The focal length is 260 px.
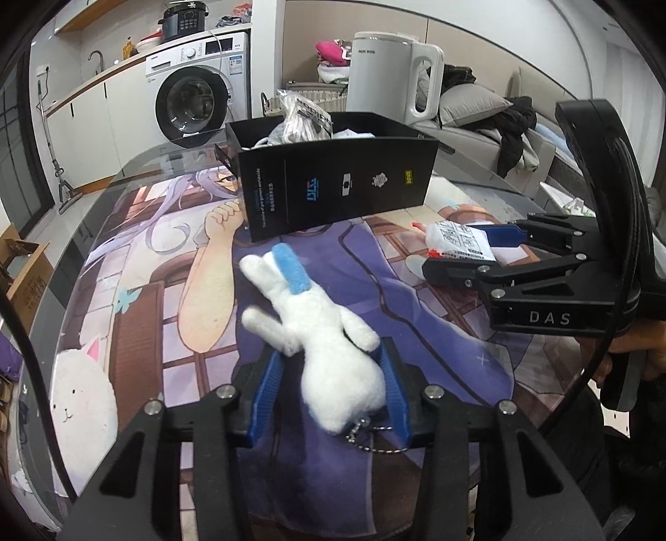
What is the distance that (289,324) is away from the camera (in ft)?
0.393

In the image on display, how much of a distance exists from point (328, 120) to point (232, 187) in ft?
0.415

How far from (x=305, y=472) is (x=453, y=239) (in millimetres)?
167

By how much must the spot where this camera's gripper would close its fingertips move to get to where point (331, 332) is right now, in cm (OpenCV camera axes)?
(0.0, -1.0, -1.6)

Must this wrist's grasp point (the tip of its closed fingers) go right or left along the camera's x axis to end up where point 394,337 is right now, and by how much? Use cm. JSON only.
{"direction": "right", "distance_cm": 3.6}

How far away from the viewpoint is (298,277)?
0.133 m

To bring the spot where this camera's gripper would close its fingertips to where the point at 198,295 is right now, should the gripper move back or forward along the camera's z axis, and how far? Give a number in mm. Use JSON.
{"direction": "forward", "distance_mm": 23}

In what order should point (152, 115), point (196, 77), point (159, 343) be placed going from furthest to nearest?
point (152, 115)
point (196, 77)
point (159, 343)

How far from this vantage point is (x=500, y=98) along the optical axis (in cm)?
94.6

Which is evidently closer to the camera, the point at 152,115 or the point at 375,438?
the point at 375,438

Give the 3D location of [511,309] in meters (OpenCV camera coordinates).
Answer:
(0.085, 0.015, 0.098)

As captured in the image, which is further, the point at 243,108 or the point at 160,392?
the point at 243,108

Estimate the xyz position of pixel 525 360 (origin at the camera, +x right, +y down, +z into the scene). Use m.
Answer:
(0.130, 0.056, 0.127)

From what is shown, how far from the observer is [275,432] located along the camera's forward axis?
0.100 meters

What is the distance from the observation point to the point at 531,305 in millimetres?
90

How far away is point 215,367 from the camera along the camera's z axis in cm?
12.0

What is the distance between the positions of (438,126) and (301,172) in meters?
1.322

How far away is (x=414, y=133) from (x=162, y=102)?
1.472 m

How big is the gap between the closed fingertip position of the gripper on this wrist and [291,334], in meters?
0.025

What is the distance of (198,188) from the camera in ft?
0.851

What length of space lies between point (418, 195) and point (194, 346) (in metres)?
0.232

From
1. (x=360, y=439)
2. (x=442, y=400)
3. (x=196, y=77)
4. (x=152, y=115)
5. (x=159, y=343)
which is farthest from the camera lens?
(x=152, y=115)

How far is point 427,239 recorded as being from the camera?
6.93 inches

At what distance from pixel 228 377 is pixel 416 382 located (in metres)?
0.092

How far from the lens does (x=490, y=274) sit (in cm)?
11.8

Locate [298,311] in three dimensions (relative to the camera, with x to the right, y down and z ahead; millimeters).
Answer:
(-16, 17, 123)

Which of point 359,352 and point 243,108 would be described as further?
point 243,108
